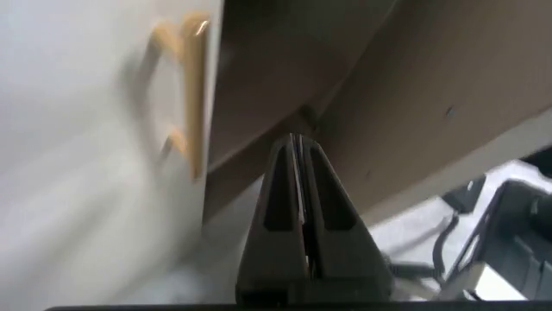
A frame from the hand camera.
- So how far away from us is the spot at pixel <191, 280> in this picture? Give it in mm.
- ~711 millimeters.
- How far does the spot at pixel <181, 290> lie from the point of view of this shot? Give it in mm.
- ~694 millimeters.
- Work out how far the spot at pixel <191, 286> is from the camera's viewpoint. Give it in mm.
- ~706 millimeters.
